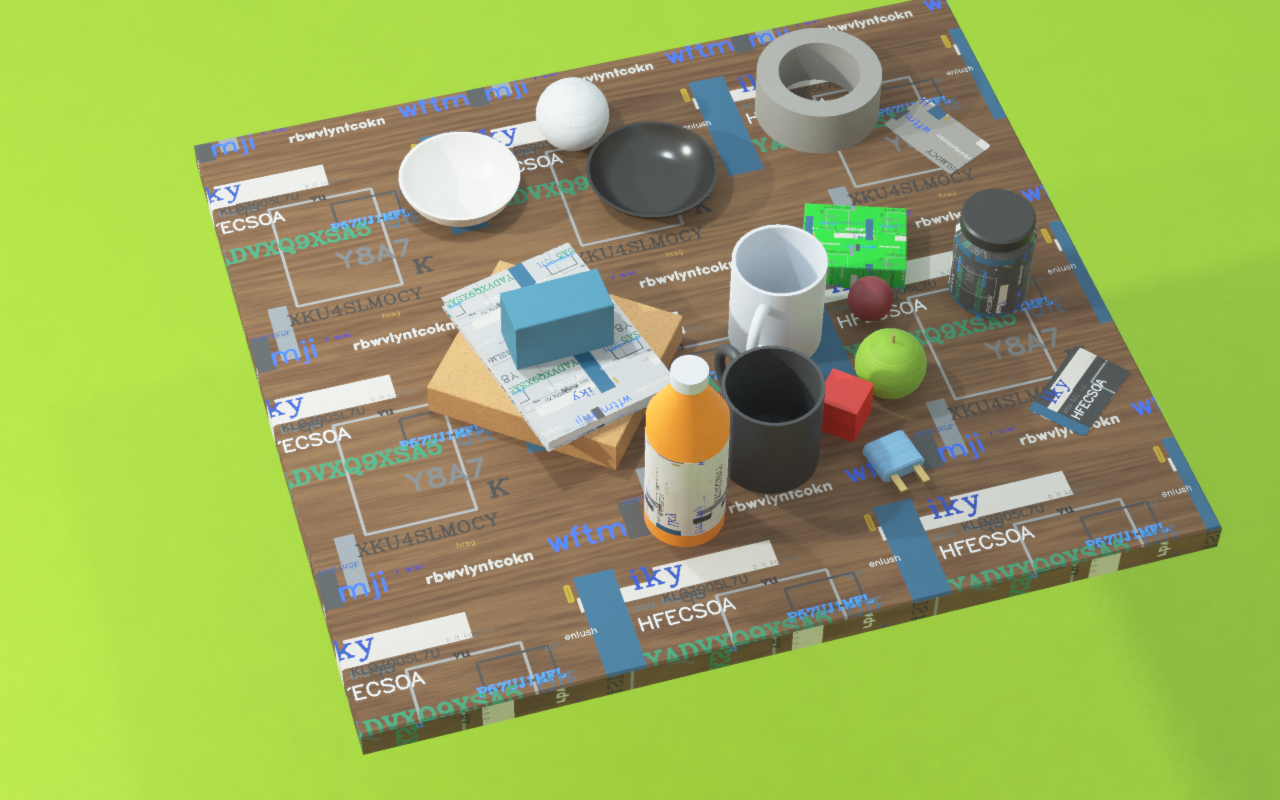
**does the bowl at pixel <459, 178> sit further than 4.3 ft away from the lens**
yes

**Along the viewing direction, how far away is the block at pixel <846, 404> in feet? Tell me briefly.**
Depth: 8.2 ft.

**Please report the distance between the lens and the charger at pixel <895, 459>. Measure in feet. Tell me briefly.**
8.2 ft from the camera.

**which of the point at <513, 120> and the point at <574, 636> does the camera see from farther away
Answer in a sentence.**
That would be the point at <513, 120>.

**Based on this photo, what's the distance between the point at <783, 444> and the block at pixel <846, 404> in feet? Tell me briefly.**
Roughly 0.3 ft.

**Seen from the camera, which is farther off, the point at <65, 428> or the point at <709, 175>? Answer in a sentence.**
The more distant is the point at <65, 428>.

**If I'm looking through this camera, how far away is the card at pixel <937, 135> in feet? Tell me briefly.**
Estimated at 9.1 ft.

**If I drew a straight line from the charger at pixel <895, 459> to the bowl at pixel <459, 178>, how long would it be in feet? Tell me briefly.**
About 1.6 ft.

